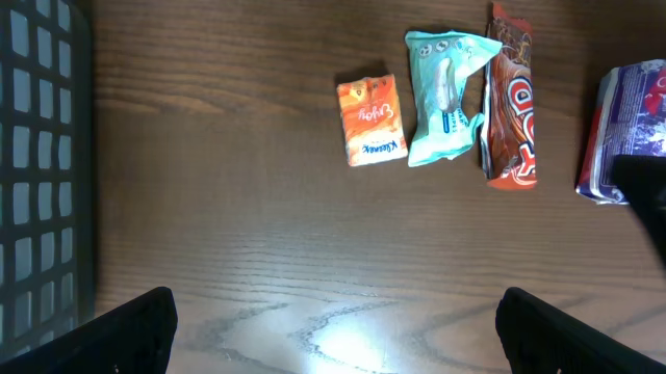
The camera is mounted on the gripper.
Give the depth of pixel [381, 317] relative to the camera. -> Roughly 330 millimeters from the viewpoint.
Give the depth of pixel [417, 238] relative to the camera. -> Roughly 330 millimeters from the viewpoint.
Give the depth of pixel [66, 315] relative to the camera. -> Roughly 262 millimeters from the viewpoint.
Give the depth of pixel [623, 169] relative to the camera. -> Roughly 180 millimeters from the viewpoint.
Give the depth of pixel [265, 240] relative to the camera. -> Roughly 323 millimeters from the viewpoint.
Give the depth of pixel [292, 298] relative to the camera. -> Roughly 326 millimeters from the viewpoint.
